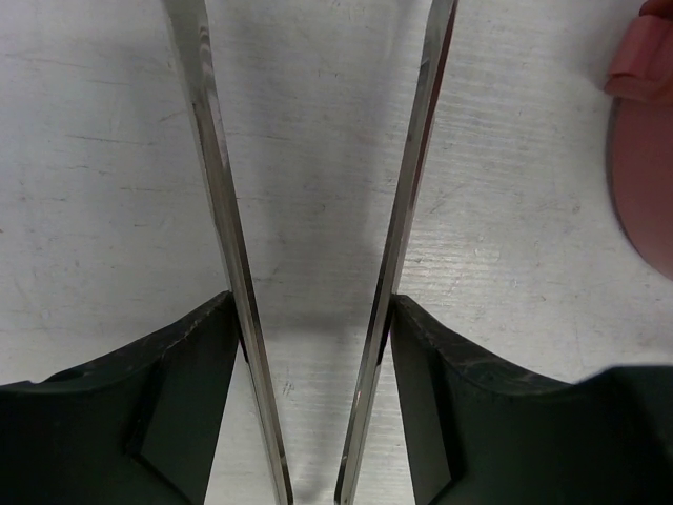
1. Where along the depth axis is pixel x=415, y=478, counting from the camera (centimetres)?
That's 10.7cm.
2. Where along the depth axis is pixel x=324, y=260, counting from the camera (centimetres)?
That's 16.2cm.
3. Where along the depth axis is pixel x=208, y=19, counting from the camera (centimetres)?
That's 13.4cm.
